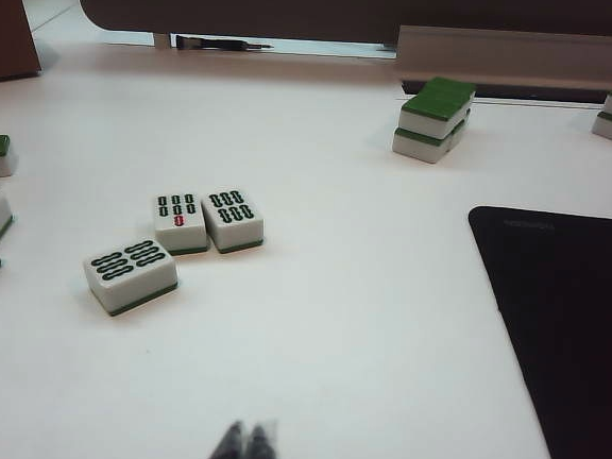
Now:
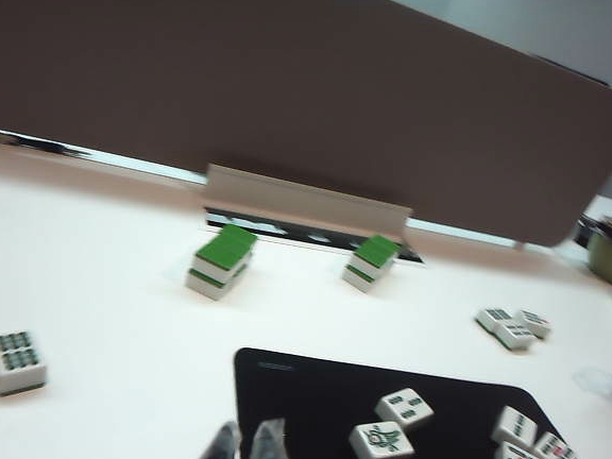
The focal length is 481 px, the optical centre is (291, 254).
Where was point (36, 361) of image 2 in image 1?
[252, 215]
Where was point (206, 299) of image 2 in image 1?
[420, 162]
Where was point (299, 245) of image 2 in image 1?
[526, 104]
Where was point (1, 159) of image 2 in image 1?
[192, 62]
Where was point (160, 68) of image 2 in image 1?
out of view
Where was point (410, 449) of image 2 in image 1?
out of view
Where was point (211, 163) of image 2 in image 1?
[402, 24]
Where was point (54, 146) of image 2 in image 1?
[236, 43]
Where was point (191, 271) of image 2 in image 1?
[399, 131]
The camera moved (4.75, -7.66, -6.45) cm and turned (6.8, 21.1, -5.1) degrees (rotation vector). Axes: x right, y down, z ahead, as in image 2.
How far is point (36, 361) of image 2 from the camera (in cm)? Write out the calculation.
In image 1: (252, 215)
Lens distortion: small
Without the rotation = (252, 215) rotated by (-6.8, -21.1, 5.1) degrees = (61, 260)
Disparity in y = 260 - 361 = -101 px
Pixels from centre = 260 - 254 = 6 px
Depth = (focal length * move down - pixels from centre * move ahead) / disparity = (481 * (-7.66) - 6 * (-6.45)) / (-101) = (-3684.46 - (-38.7)) / (-101) = -3645.76 / (-101) = 36.1 cm
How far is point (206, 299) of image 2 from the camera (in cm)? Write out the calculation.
In image 1: (420, 162)
Lens distortion: small
Without the rotation = (420, 162) rotated by (-6.8, -21.1, 5.1) degrees = (244, 226)
Disparity in y = 226 - 299 = -73 px
Pixels from centre = 226 - 254 = -28 px
Depth = (focal length * move down - pixels from centre * move ahead) / disparity = (481 * (-7.66) - (-28) * (-6.45)) / (-73) = (-3684.46 - 180.6) / (-73) = -3865.06 / (-73) = 52.9 cm
